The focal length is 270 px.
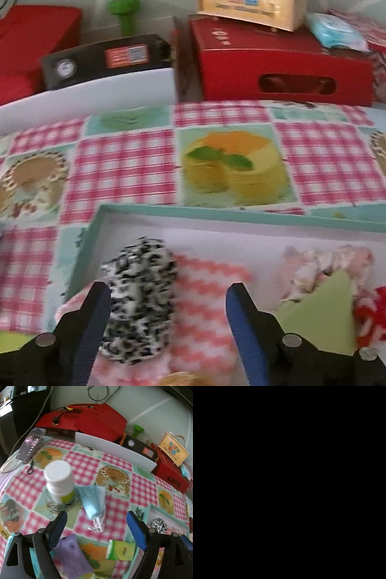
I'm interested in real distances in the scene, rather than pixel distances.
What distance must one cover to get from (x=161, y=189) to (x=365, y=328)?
22.6 centimetres

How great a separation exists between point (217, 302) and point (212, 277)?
1.9 centimetres

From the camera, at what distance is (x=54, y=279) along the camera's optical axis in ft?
0.710

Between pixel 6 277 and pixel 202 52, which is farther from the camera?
pixel 202 52

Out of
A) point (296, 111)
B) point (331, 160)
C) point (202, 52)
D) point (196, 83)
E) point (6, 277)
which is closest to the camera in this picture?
point (6, 277)

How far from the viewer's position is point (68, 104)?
37.9 centimetres

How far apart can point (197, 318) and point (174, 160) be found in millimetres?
170

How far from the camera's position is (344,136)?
1.006 feet

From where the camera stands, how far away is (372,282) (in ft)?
0.638

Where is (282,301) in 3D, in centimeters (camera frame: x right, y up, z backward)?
(6.7, -7.7, -17.8)

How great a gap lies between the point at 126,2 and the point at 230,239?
1.780ft

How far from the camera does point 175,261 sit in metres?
0.191

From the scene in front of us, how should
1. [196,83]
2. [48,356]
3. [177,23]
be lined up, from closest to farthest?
[48,356], [196,83], [177,23]

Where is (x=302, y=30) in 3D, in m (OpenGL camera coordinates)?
(0.228, 0.333, -0.447)

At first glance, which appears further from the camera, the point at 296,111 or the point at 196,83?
the point at 196,83

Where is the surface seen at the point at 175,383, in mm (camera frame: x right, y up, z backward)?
(-8, -119, -139)

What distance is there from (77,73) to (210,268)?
336 millimetres

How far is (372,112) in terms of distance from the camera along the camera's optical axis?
13.51 inches

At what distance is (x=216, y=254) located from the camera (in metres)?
0.221

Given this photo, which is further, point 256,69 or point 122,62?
point 256,69

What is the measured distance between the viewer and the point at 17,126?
39.6 centimetres

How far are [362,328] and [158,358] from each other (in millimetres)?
155

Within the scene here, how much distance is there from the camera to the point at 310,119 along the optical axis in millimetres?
325
